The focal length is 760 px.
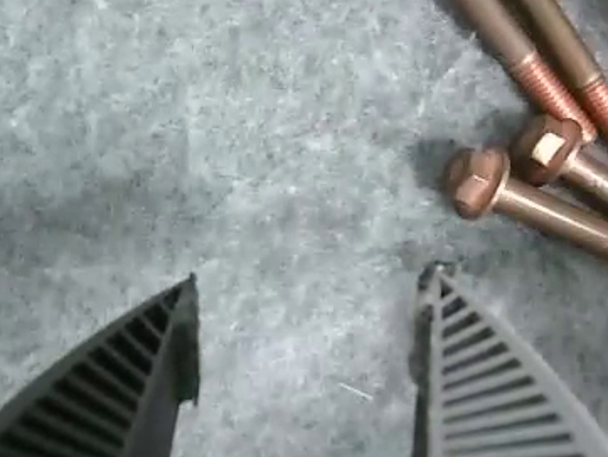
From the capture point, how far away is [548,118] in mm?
207

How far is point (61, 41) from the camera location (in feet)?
0.612

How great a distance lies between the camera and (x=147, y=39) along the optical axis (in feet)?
0.634

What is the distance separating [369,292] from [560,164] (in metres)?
0.061

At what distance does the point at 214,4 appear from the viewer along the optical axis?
20.1 cm

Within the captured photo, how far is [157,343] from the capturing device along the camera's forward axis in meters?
0.116

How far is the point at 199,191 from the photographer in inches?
7.40

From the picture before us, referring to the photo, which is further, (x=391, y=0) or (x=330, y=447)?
(x=391, y=0)

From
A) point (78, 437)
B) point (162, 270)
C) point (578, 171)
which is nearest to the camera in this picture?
point (78, 437)

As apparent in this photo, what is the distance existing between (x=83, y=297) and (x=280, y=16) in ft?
0.302

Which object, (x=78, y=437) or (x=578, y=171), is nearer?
(x=78, y=437)

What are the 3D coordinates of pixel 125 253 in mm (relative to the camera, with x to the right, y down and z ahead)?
(-42, 6, 179)

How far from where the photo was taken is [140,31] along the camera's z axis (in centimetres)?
19.3

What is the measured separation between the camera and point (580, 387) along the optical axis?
20.4cm

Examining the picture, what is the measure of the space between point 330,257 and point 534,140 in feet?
0.208

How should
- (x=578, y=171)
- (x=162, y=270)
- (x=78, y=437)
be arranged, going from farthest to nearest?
1. (x=578, y=171)
2. (x=162, y=270)
3. (x=78, y=437)

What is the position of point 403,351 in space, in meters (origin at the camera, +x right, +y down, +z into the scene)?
(0.024, 0.030, 0.193)

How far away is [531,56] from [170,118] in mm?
101

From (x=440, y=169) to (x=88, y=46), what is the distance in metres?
0.098

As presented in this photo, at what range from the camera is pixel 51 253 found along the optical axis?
0.174 metres

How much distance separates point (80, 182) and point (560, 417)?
4.87 inches

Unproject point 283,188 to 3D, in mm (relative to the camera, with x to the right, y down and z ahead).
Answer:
(-5, -10, 194)

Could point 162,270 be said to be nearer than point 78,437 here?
No
